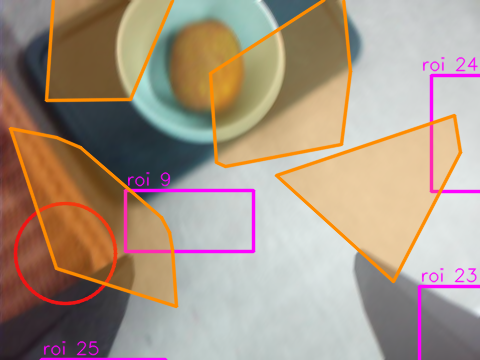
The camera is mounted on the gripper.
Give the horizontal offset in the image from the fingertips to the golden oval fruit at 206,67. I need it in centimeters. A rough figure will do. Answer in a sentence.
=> Measured left/right from the fingertips, the golden oval fruit at 206,67 sits 3 cm left.
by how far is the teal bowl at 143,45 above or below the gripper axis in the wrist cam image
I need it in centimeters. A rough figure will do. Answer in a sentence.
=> In the wrist camera image, the vertical offset of the teal bowl at 143,45 from the gripper's pointing line is 8 cm up.
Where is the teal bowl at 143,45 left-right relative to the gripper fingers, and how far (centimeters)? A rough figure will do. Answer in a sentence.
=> The arm's lateral step to align the jaws with the teal bowl at 143,45 is 8 cm left.
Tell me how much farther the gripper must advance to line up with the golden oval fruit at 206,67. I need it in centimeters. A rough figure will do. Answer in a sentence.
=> Projected onto the approach axis, the distance from the fingertips to the golden oval fruit at 206,67 comes to 17 cm.
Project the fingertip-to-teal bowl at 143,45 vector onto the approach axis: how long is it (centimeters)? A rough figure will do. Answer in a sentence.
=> Moving straight along its axis, the tool tip reaches the level of the teal bowl at 143,45 after 18 cm.
